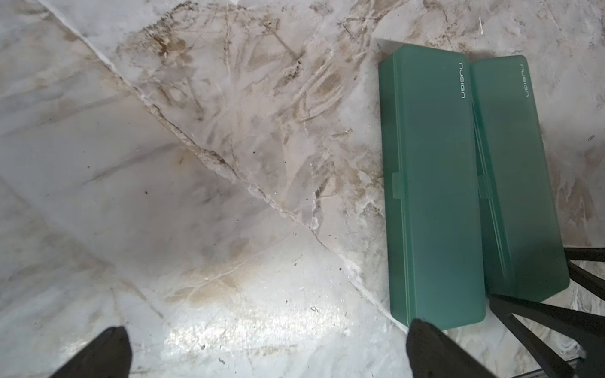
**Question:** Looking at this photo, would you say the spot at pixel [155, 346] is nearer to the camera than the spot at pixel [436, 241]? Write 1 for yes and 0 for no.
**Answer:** 1

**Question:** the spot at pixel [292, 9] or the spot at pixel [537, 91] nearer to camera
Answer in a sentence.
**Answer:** Between the spot at pixel [292, 9] and the spot at pixel [537, 91], the one closer to the camera is the spot at pixel [292, 9].

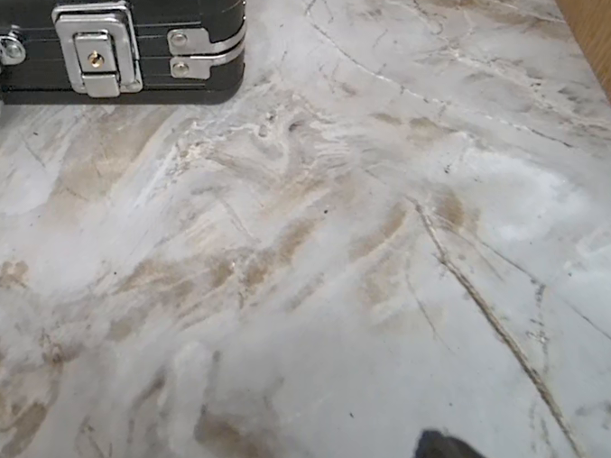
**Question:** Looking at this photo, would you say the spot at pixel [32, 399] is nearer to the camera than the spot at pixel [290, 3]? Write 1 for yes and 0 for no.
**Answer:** 1

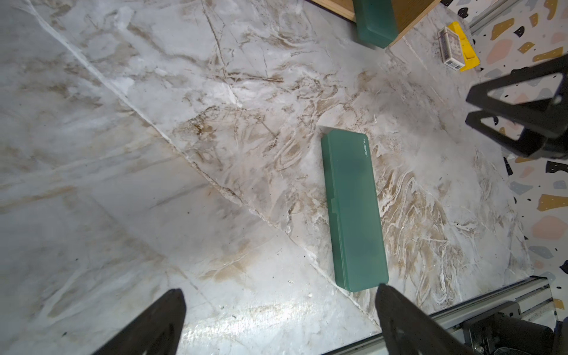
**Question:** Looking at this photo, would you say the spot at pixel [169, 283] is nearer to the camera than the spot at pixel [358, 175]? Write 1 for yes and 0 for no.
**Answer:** 1

